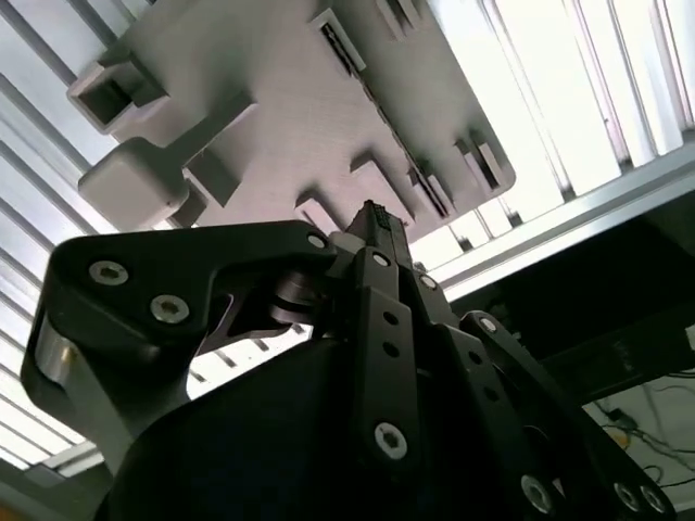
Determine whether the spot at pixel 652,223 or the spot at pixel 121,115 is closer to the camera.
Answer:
The spot at pixel 121,115
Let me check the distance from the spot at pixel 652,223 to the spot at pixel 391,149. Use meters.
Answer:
1.166 m
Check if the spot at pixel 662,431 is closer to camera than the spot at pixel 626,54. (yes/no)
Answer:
No
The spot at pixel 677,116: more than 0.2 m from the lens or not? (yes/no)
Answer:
Yes
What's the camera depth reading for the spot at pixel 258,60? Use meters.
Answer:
0.256 m
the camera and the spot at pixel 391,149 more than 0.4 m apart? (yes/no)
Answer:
No
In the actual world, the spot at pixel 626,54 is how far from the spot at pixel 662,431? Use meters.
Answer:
1.834 m
